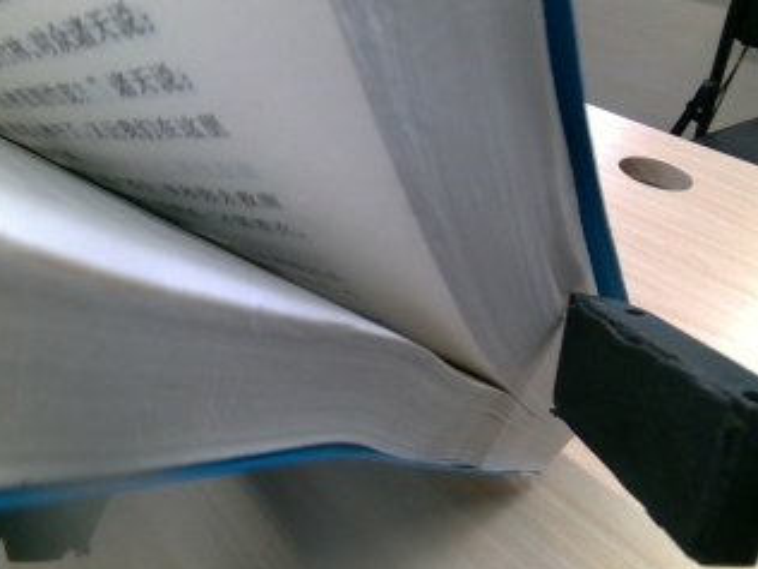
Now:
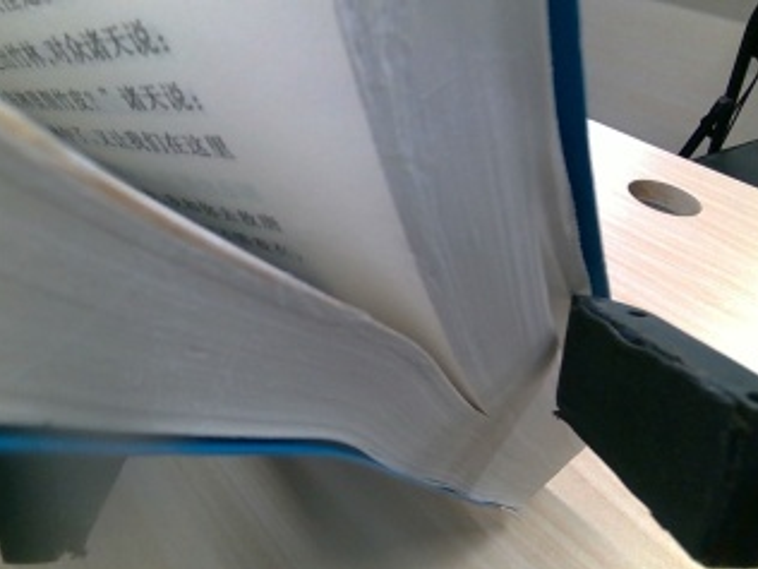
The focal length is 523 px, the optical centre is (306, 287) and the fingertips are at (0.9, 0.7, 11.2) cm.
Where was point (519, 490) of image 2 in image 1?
[539, 455]
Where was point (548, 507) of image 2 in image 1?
[561, 473]
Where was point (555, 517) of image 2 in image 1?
[561, 487]
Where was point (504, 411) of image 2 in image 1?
[519, 377]
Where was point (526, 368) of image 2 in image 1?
[539, 334]
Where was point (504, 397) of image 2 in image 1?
[520, 361]
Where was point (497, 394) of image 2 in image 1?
[513, 361]
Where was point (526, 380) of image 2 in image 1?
[539, 345]
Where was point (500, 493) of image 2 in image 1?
[518, 460]
